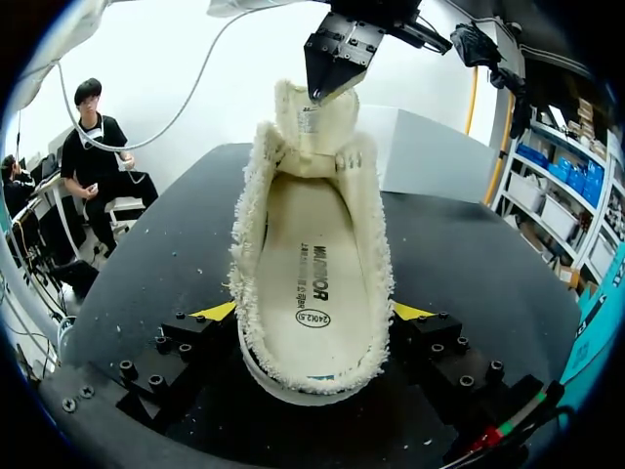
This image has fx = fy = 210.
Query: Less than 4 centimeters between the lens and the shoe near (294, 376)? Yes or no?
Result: no
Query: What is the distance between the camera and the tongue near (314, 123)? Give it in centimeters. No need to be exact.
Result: 15 centimeters
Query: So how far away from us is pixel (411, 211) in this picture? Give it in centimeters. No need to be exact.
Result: 27 centimeters
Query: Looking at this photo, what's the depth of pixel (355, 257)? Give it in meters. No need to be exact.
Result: 0.14 meters
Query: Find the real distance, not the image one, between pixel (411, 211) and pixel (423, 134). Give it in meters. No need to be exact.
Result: 0.14 meters
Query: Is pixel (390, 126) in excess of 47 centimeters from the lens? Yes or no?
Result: no
